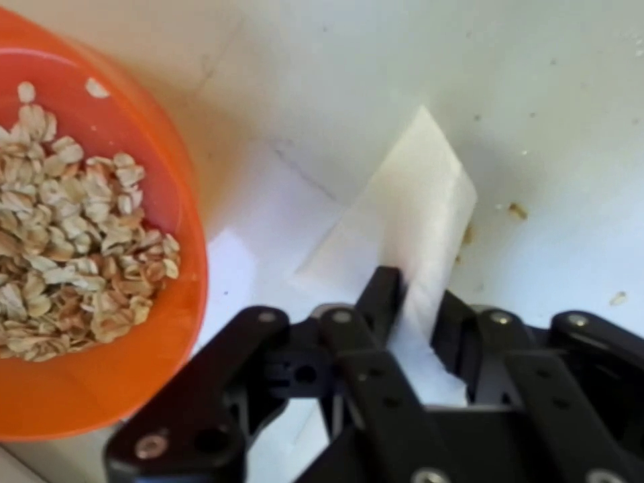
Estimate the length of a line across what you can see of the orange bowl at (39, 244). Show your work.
Physical span: about 13.3 cm
Edges: (39, 28), (39, 439)
Span in the image = 439 - 28 = 411 px
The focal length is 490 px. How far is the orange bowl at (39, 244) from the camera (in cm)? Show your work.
Distance = focal length * physical span / span in the image = 490 * 13.3 / 411 = 15.9 cm
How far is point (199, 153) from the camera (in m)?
0.154
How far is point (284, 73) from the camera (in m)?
0.145
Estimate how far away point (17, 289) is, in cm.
17.1
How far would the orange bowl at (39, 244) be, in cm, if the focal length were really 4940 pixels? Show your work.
Distance = focal length * physical span / span in the image = 4940 * 13.3 / 411 = 159.9 cm
